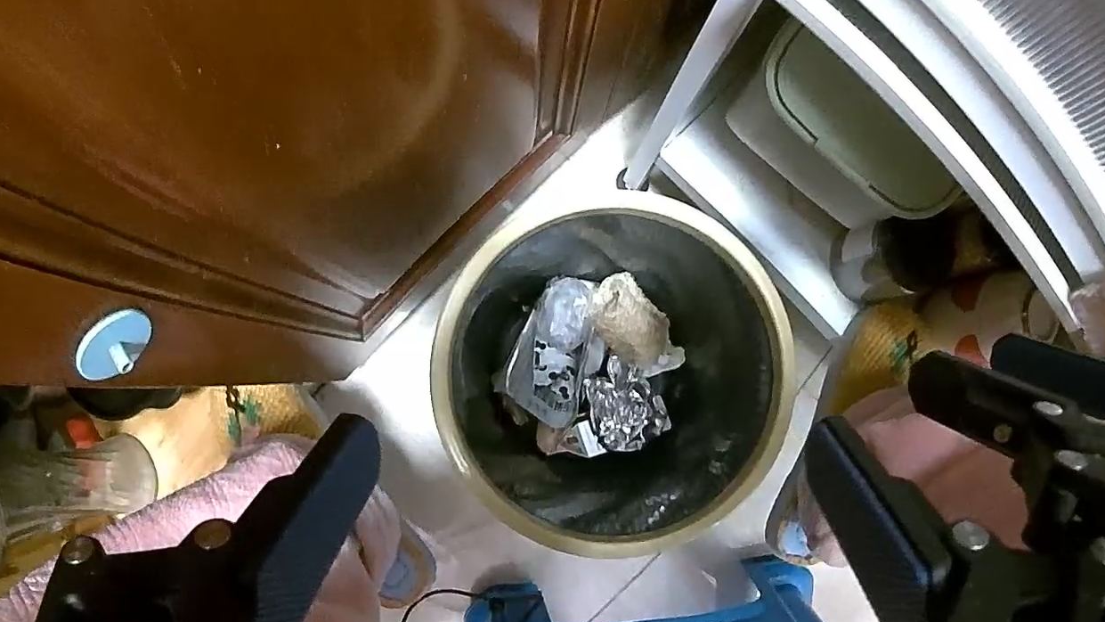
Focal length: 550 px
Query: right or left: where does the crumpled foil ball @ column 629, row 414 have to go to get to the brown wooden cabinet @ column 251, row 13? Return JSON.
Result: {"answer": "left"}
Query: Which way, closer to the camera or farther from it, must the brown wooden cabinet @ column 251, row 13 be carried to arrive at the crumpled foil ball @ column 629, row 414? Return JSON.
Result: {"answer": "farther"}
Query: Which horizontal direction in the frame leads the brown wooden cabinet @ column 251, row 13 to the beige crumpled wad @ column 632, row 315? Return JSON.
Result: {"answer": "right"}
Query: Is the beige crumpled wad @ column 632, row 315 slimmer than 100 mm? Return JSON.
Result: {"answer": true}
